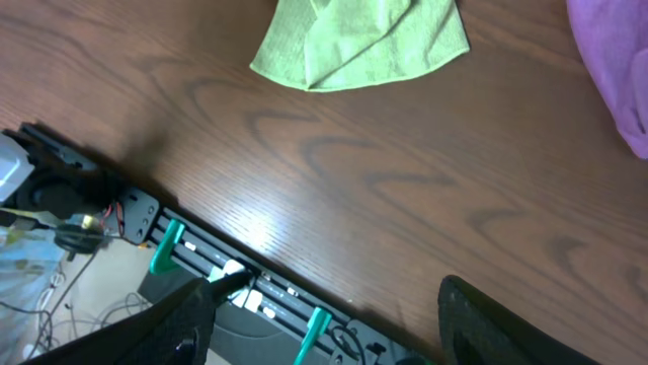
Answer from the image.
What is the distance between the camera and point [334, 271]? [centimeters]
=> 43.3 centimeters
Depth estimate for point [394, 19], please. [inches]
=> 17.3 inches
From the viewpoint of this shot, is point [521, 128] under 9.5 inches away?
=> nope
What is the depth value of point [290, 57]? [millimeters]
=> 471 millimeters
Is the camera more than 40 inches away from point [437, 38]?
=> nope
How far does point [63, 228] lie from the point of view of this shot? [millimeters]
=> 437 millimeters
